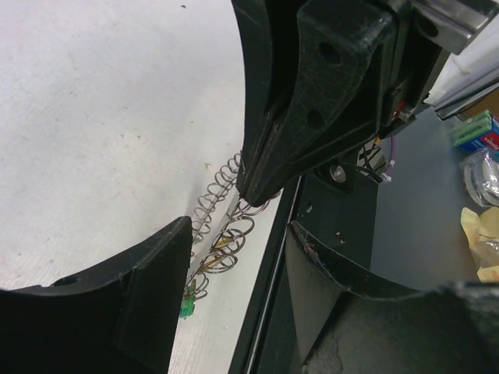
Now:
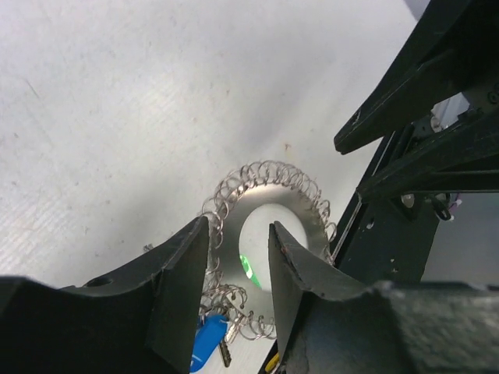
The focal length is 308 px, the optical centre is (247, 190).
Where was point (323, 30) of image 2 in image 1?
[217, 56]
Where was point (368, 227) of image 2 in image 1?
[307, 211]
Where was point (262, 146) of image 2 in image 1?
[183, 172]
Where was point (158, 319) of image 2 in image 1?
on the gripper
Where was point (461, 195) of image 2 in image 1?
[393, 156]
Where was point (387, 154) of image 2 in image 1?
hidden
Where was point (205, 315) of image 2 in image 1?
hidden
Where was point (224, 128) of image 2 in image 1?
[143, 167]
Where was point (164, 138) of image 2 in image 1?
[89, 193]
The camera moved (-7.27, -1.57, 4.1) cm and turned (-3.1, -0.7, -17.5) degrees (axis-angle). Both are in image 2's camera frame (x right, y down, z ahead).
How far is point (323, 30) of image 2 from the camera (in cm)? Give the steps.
Same point in image 1: (217, 56)
Lens distortion: small
Corrected for the turn = (217, 56) rotated by (3.1, 0.7, 17.5) degrees = (265, 34)
Disparity in x = 265 - 323 = -58 px
Pixels from centre = 265 - 247 = 18 px
Depth = (focal length * move right - pixels from centre * move ahead) / disparity = (308 * (-7.27) - 18 * 4.1) / (-58) = (-2239.16 - 73.8) / (-58) = -2312.96 / (-58) = 39.9 cm
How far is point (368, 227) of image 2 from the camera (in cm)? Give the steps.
Same point in image 1: (307, 211)
Lens distortion: small
Corrected for the turn = (307, 211) rotated by (3.1, 0.7, 17.5) degrees = (304, 212)
Disparity in x = 304 - 368 = -64 px
Pixels from centre = 304 - 247 = 57 px
Depth = (focal length * move right - pixels from centre * move ahead) / disparity = (308 * (-7.27) - 57 * 4.1) / (-64) = (-2239.16 - 233.7) / (-64) = -2472.86 / (-64) = 38.6 cm
